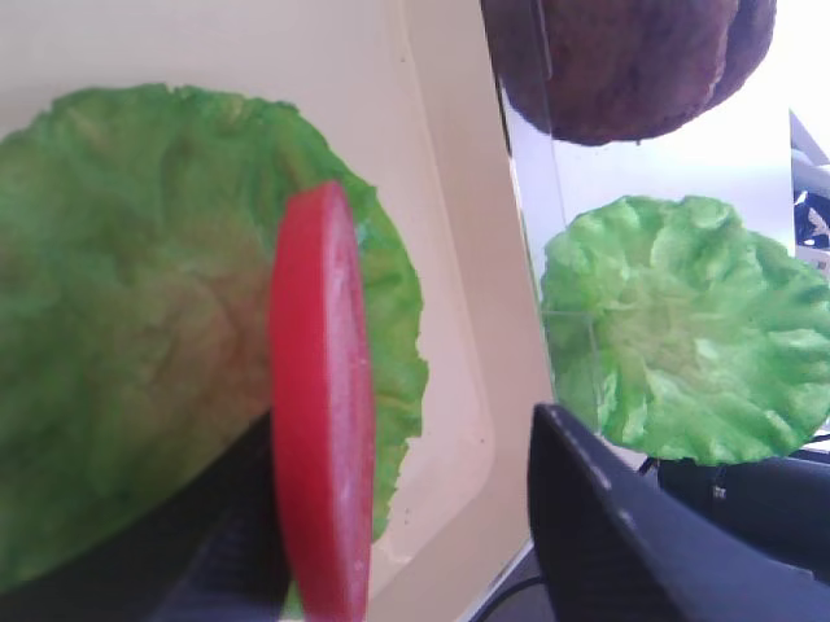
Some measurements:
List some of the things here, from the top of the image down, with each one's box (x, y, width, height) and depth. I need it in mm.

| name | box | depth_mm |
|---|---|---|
| dark brown toy patty | [482, 0, 294, 145] | 206 |
| green lettuce leaf | [0, 84, 428, 506] | 124 |
| green lettuce leaf | [542, 197, 288, 267] | 251 |

